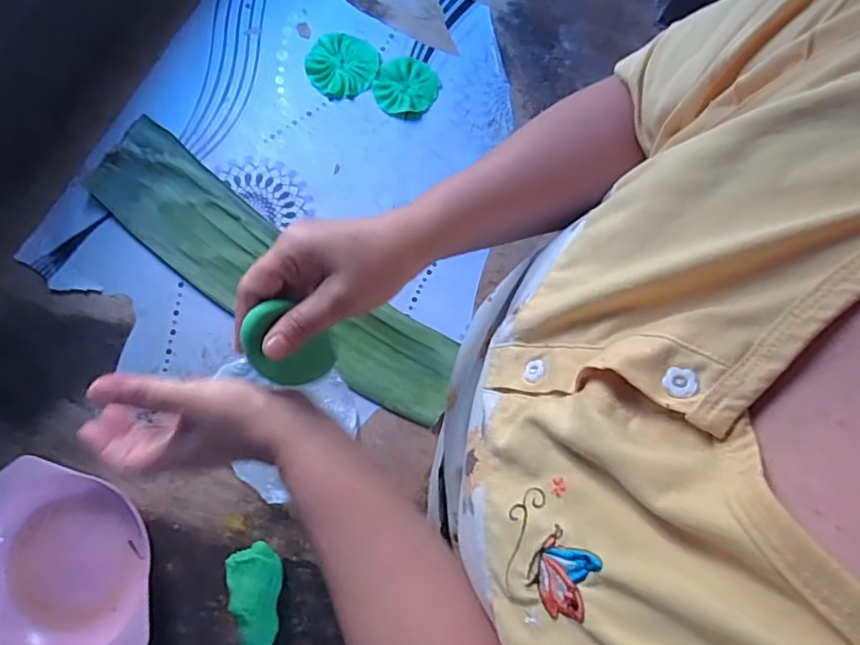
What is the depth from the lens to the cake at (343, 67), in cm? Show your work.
Edges: (304, 66), (380, 66)
Physical span across the line of sight: about 8.3 cm
Apparent span = 380 - 304 = 76 px
Focal length: about 560 px
Depth = focal length * physical span / apparent span = 560 * 8.3 / 76 = 61.2 cm
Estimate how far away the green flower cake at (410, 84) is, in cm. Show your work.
Edges: (371, 87), (440, 87)
Physical span across the line of sight: about 7.5 cm
Apparent span = 440 - 371 = 69 px
Depth = focal length * physical span / apparent span = 560 * 7.5 / 69 = 60.9 cm
